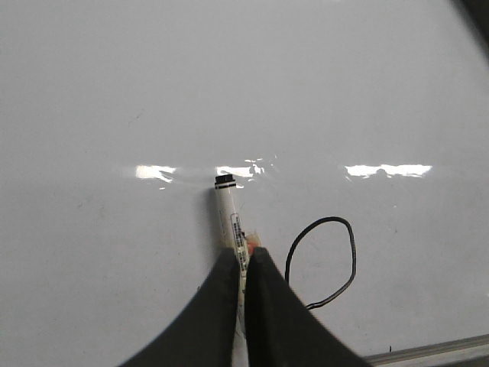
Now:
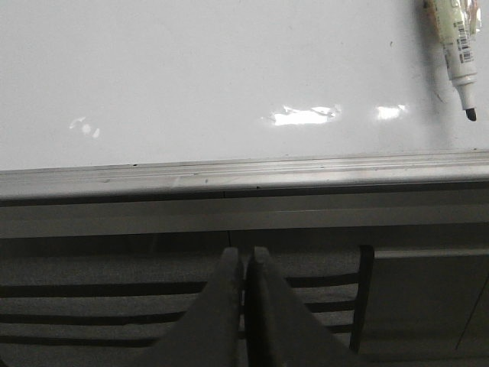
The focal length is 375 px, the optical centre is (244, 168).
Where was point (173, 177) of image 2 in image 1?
out of view
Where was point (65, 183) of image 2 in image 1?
out of view
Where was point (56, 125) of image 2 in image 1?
out of view
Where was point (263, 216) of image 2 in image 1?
out of view
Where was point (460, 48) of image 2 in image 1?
hidden
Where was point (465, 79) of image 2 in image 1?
hidden
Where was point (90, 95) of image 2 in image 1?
out of view
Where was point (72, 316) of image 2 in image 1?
out of view
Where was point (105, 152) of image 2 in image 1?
out of view
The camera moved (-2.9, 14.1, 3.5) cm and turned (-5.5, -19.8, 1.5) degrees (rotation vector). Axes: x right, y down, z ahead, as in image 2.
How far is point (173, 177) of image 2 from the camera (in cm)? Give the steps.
Match in image 1: out of view, so can't triangulate
Depth ≈ 25.5 cm
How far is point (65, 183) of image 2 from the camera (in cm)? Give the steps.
Match in image 1: out of view, so can't triangulate
Depth ≈ 25.8 cm
